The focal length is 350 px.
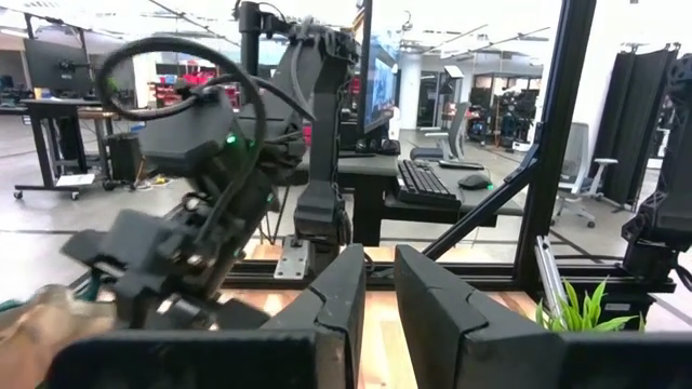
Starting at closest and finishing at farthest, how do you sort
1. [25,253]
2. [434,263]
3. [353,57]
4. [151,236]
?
[434,263], [151,236], [353,57], [25,253]

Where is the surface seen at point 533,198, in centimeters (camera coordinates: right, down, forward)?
(29.8, 0.1, 56.2)

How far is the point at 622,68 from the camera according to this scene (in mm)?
3498

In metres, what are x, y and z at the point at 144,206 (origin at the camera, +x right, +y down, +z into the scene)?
(-2.018, 0.092, 3.431)

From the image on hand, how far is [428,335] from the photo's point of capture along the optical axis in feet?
0.248

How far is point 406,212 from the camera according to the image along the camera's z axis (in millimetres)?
873

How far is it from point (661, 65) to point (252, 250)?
13.792 ft

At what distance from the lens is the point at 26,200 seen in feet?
11.055

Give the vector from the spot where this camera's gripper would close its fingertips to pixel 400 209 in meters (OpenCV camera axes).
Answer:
(0.118, 0.010, 0.764)

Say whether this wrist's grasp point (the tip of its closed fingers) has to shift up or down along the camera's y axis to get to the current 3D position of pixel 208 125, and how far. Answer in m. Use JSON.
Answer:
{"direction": "up", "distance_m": 0.072}

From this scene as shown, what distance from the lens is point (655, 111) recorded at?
129.31 inches

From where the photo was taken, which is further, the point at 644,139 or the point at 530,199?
the point at 644,139

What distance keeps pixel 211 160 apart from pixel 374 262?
0.450 metres

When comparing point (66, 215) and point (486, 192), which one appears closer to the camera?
point (486, 192)

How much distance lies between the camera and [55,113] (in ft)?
11.351

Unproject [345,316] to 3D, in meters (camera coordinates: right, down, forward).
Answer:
(-0.001, 0.021, 0.063)

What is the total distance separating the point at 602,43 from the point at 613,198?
5.112ft

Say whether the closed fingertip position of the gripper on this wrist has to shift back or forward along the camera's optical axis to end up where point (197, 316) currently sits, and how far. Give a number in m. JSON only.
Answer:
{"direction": "forward", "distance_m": 0.153}

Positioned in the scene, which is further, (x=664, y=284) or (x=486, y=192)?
(x=486, y=192)

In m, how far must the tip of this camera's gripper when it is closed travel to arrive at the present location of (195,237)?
0.196

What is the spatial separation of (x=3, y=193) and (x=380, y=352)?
461.3cm

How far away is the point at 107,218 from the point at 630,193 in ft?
16.451

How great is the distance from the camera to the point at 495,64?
14.457 feet

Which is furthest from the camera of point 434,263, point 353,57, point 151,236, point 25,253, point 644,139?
point 644,139

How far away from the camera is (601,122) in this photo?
11.795 feet

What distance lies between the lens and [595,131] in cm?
358.7

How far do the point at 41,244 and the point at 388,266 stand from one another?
3.052m
